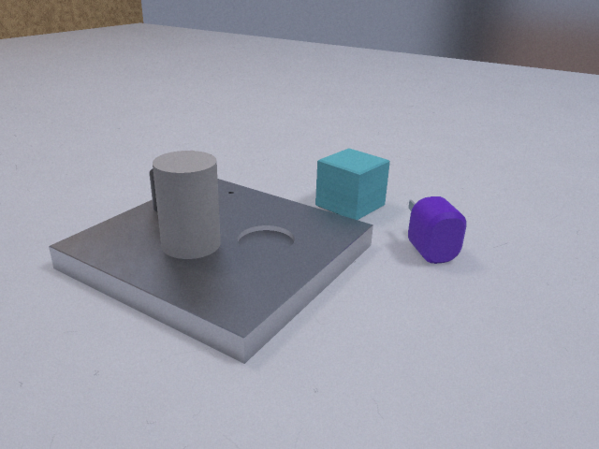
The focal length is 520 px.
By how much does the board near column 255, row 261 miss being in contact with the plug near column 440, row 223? roughly 23mm
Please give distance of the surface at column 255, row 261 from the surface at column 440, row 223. roughly 114mm
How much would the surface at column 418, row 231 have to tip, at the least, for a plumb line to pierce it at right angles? roughly 90 degrees
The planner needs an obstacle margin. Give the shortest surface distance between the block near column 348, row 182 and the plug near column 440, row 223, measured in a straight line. roughly 35mm
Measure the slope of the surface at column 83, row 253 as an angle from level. roughly 0 degrees
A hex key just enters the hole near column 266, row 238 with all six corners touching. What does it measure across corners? roughly 35mm
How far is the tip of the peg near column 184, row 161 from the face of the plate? roughly 53mm
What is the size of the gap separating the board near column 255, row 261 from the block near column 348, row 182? roughly 24mm
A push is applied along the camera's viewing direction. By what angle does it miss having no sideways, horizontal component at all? roughly 62 degrees
